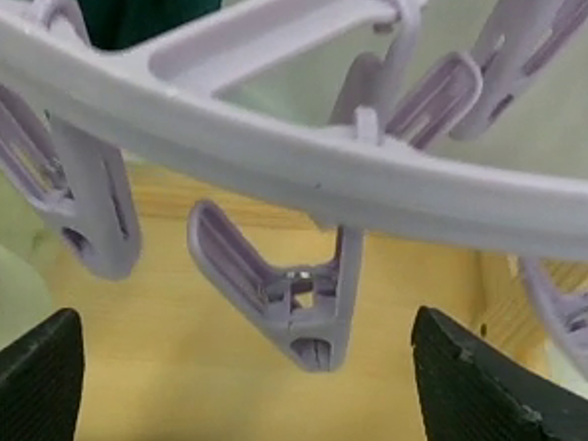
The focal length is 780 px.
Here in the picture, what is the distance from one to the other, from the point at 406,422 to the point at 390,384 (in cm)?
2.9

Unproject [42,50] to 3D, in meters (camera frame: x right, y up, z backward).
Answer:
(-0.039, 0.026, -0.118)

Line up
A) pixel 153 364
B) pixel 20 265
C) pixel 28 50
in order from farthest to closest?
pixel 153 364 > pixel 20 265 > pixel 28 50

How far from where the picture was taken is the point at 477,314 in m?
0.611

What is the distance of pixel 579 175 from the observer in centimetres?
59.6

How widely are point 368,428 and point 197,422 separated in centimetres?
11.8

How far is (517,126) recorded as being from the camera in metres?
0.595

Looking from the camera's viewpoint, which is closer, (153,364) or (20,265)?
(20,265)

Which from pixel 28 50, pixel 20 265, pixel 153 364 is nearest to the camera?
pixel 28 50

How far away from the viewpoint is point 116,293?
22.00 inches

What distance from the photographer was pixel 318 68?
2.154 feet

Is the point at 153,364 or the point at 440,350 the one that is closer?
the point at 440,350

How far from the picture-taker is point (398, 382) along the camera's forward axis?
22.22 inches

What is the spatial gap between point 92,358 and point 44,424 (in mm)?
424

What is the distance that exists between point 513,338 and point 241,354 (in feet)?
0.616

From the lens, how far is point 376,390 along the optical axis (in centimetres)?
55.8

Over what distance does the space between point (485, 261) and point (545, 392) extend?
539 mm

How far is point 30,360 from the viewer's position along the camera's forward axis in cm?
11.5

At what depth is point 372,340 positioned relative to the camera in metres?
0.580

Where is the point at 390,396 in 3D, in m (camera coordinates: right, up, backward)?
(0.068, -0.125, -0.557)

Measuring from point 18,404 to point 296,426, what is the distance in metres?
0.440

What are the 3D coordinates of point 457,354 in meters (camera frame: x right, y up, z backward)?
(0.025, -0.021, -0.122)

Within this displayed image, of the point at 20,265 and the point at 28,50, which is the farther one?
the point at 20,265
